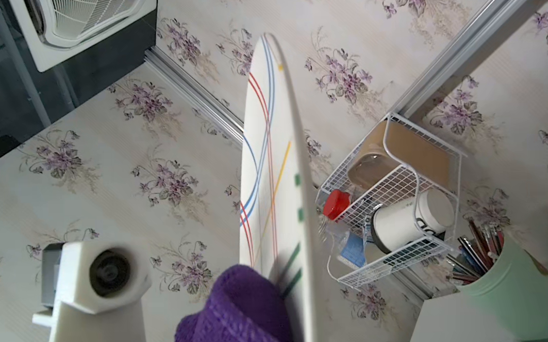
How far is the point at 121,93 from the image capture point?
0.901 m

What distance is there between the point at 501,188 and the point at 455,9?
317 mm

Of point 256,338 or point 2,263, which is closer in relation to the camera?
point 256,338

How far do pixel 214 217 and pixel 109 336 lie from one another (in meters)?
0.675

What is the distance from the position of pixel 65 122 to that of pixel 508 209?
0.940 m

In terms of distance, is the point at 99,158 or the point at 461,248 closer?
the point at 461,248

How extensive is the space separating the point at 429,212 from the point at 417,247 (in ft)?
0.199

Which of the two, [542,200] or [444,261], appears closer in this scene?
[542,200]

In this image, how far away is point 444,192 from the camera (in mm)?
535

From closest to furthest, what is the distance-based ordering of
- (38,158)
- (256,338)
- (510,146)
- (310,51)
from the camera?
(256,338) → (510,146) → (310,51) → (38,158)

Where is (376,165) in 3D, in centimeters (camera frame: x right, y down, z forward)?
(17.7, -0.8, 57.4)

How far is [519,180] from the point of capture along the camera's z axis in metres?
0.561

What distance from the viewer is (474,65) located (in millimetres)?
502

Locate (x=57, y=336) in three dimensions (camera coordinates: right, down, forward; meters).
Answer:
(-0.095, 0.069, 0.167)

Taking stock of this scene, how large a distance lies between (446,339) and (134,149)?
2.629ft

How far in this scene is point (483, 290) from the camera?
471 mm

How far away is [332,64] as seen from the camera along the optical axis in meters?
0.663

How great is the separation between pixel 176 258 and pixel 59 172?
0.959 ft

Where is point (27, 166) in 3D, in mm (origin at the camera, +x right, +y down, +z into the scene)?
(-492, -6, 772)

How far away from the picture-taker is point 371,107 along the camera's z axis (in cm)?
66.8

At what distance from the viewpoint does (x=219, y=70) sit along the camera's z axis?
863 mm

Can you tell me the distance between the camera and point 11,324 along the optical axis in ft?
2.182

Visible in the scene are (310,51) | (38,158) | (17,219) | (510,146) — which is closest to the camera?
(510,146)
